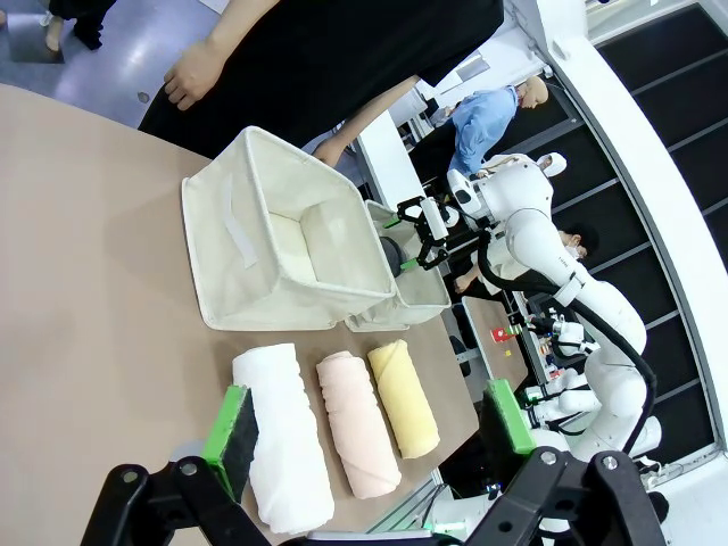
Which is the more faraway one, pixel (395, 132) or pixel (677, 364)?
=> pixel (677, 364)
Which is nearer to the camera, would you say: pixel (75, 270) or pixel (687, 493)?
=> pixel (75, 270)
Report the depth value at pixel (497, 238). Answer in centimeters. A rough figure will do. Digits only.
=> 75
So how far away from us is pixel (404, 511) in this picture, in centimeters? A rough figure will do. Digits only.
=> 87
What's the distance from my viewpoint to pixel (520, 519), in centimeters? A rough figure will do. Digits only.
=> 7
